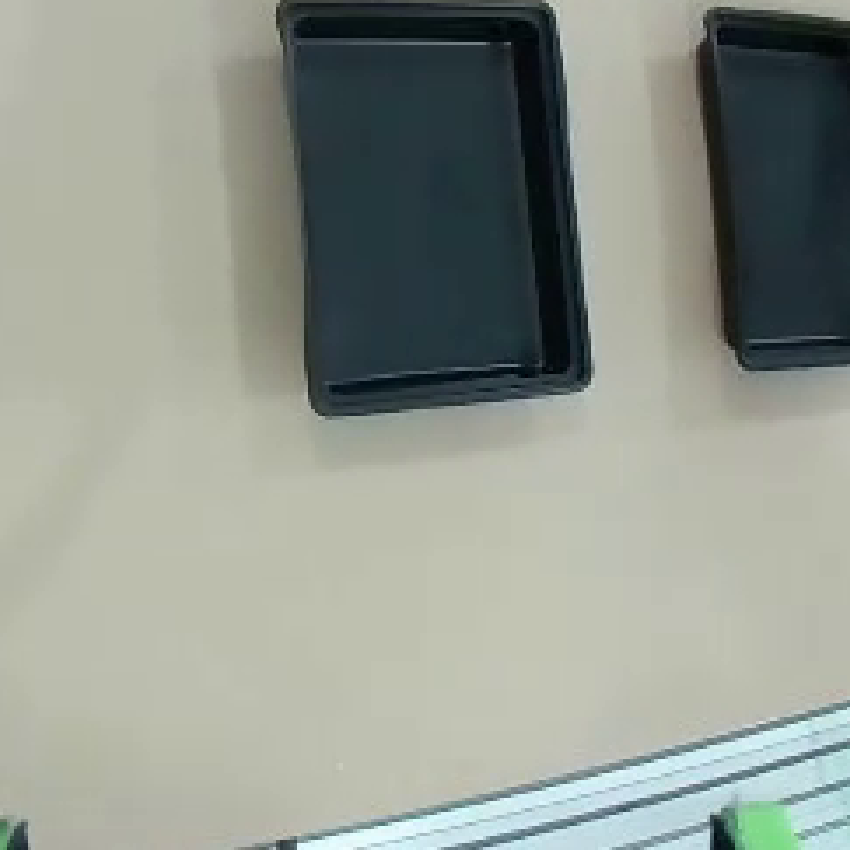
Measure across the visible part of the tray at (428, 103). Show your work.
True size: about 12.7 cm
Opposite edges: (303, 208), (568, 186)
Size in pixels = sqrt((568 - 303)^2 + (208 - 186)^2) = 266 px
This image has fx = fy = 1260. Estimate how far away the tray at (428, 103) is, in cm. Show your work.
Depth = focal length * true size / size in pixels = 1260 * 12.7 / 266 = 60.2 cm
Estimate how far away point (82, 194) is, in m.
0.542
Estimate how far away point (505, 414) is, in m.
0.610
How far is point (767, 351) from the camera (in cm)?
61.9
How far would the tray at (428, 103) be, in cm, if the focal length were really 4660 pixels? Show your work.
Depth = focal length * true size / size in pixels = 4660 * 12.7 / 266 = 222.5 cm
